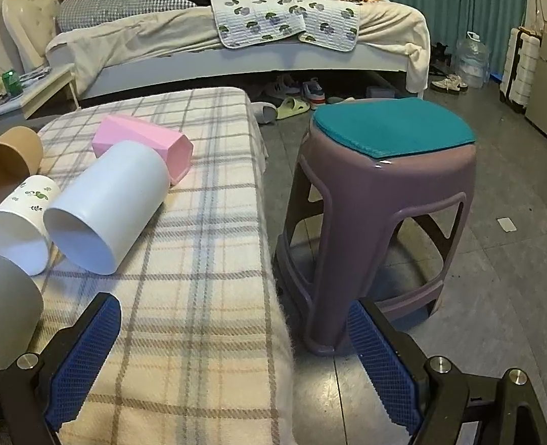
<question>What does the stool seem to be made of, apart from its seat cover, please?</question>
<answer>Moulded plastic</answer>
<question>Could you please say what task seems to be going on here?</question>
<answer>Picking up or sorting cups</answer>
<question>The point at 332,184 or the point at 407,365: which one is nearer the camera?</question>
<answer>It's the point at 407,365.</answer>
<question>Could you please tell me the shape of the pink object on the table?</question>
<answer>It has flat, angled sides, like a faceted cup or prism.</answer>
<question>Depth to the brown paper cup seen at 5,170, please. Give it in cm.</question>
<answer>The brown paper cup seen at 5,170 sits about 31.1 cm away.</answer>
